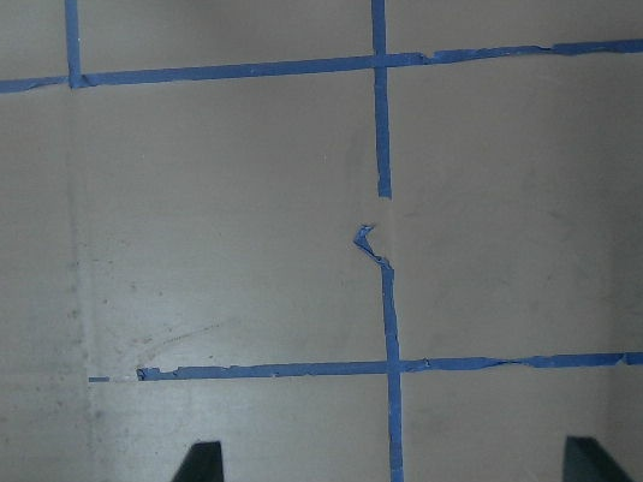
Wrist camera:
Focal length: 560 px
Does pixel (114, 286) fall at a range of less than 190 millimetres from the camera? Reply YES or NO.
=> NO.
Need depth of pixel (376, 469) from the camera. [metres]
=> Roughly 0.446 metres.
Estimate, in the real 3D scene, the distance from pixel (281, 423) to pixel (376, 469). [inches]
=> Roughly 3.4 inches.
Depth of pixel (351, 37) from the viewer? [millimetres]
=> Roughly 427 millimetres.
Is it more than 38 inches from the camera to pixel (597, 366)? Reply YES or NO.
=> NO.
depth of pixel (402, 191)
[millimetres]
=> Roughly 430 millimetres.
